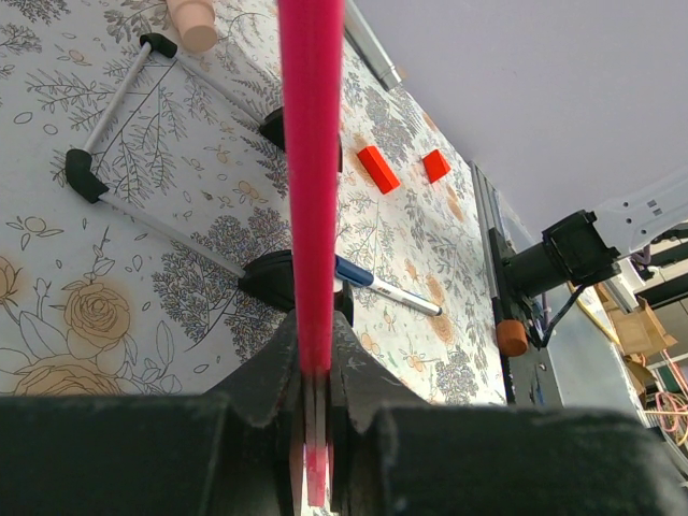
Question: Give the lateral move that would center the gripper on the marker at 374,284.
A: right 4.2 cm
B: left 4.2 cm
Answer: A

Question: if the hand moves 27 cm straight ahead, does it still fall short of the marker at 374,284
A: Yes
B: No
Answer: B

